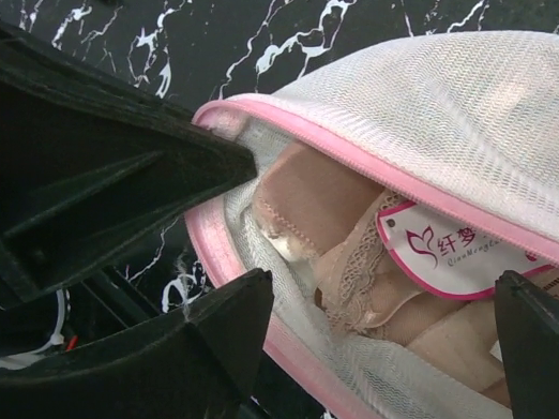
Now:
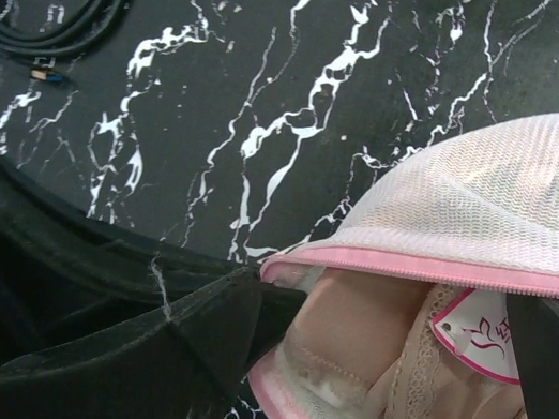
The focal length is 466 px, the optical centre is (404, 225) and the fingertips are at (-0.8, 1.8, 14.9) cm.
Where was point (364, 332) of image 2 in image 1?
[322, 205]
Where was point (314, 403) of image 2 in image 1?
[270, 253]
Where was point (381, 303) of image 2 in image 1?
[336, 181]
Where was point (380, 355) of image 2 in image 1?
[333, 229]
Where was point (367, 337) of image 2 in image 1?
[324, 210]
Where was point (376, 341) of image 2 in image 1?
[331, 216]
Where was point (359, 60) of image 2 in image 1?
out of view
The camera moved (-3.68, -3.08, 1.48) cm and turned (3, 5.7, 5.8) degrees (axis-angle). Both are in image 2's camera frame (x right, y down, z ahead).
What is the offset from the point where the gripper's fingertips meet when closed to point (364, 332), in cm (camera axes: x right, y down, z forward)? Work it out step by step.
Match in image 1: (322, 205)
Lens distortion: small
With the camera's turn undone = (322, 205) rotated by (-3, -5.7, -5.8) degrees = (273, 240)
Shift in y = 240 - 332 = -92 px
Pixels from centre = 240 - 225 = 15 px
Depth = (focal length · move down - pixels from centre · move ahead) / shift = (466 · (-3.08) - 15 · 1.48) / (-92) = (-1435.28 - 22.2) / (-92) = -1457.48 / (-92) = 15.8 cm
Right of the camera = (x - centre x) · depth / focal length = (364 - 404) · 15.8 / 466 = -1.4 cm
Down from the camera = (y - centre y) · depth / focal length = (332 - 225) · 15.8 / 466 = 3.6 cm
Offset = (right, down, depth) - fingertips = (-1.4, 3.6, 15.8) - (-0.8, 1.8, 14.9) = (-0.6, 1.8, 0.9) cm
Between the fingers? no
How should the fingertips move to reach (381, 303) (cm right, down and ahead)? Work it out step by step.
Match in image 1: (336, 181)
Lens distortion: small
With the camera's turn undone = (336, 181) rotated by (-3, -5.7, -5.8) degrees = (285, 214)
Shift in x = 285 - 381 = -96 px
Pixels from centre = 285 - 404 = -119 px
Depth = (focal length · move right - pixels from centre · move ahead) / shift = (466 · (-3.68) - (-119) · 1.48) / (-96) = (-1714.88 - (-176.12)) / (-96) = -1538.76 / (-96) = 16.0 cm
Right of the camera = (x - centre x) · depth / focal length = (381 - 404) · 16.0 / 466 = -0.8 cm
Down from the camera = (y - centre y) · depth / focal length = (303 - 225) · 16.0 / 466 = 2.7 cm
Offset = (right, down, depth) - fingertips = (-0.8, 2.7, 16.0) - (-0.8, 1.8, 14.9) = (0.0, 0.9, 1.1) cm
Between the fingers? maybe
